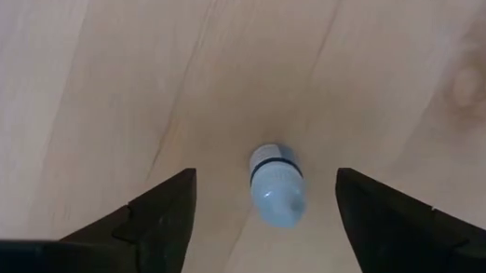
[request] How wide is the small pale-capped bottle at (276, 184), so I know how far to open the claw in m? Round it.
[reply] 0.02
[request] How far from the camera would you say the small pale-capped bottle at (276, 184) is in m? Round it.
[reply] 0.10
